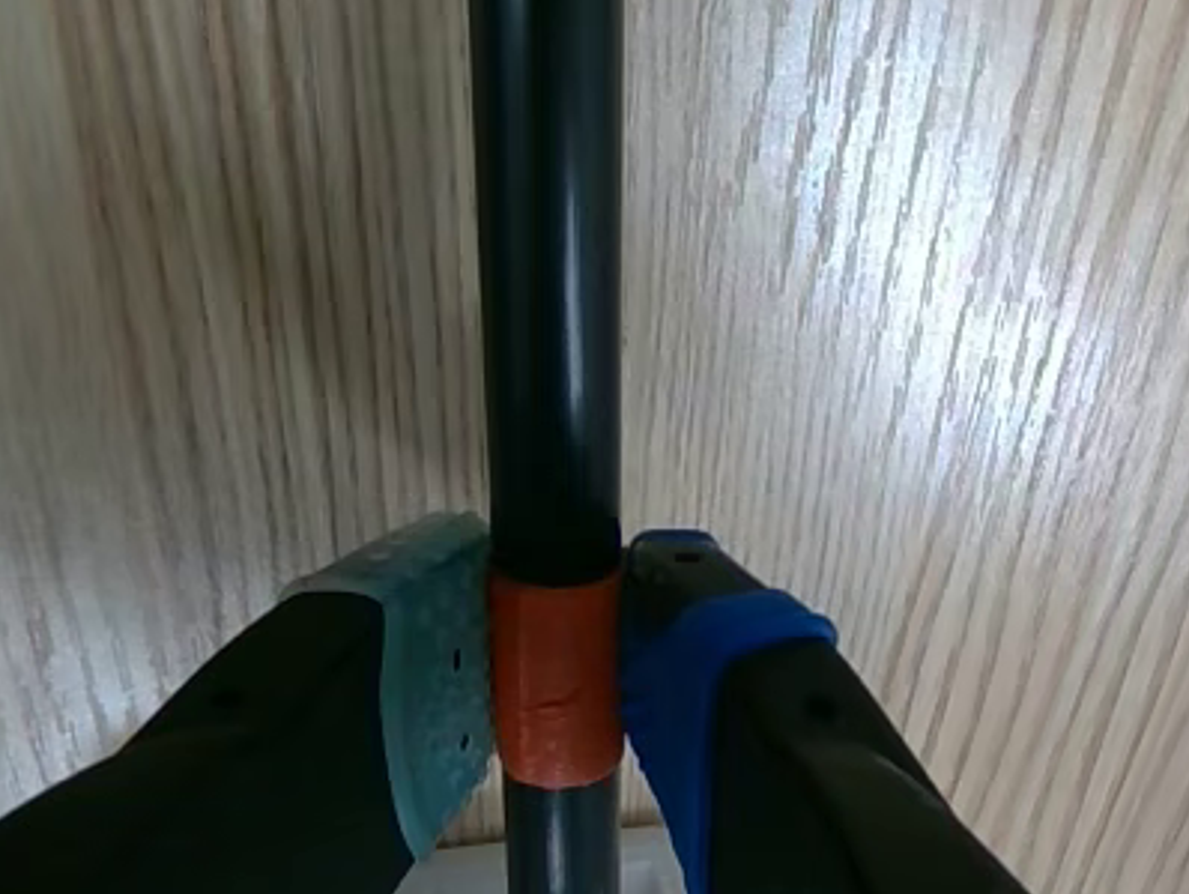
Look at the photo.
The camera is 111 millimeters above the table.
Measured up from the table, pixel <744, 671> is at 46 millimeters.
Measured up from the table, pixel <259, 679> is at 42 millimeters.
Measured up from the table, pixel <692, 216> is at 0 millimeters.
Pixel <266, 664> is 40 millimeters above the table.
